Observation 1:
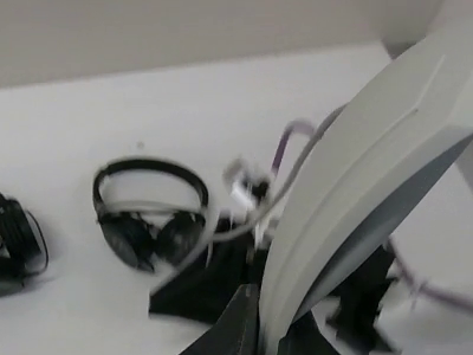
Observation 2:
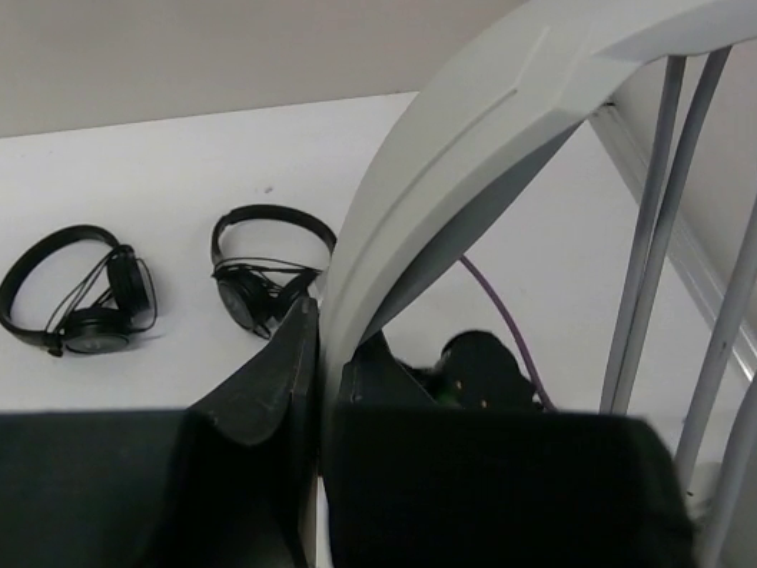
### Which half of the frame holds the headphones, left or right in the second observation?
Left

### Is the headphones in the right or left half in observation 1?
Left

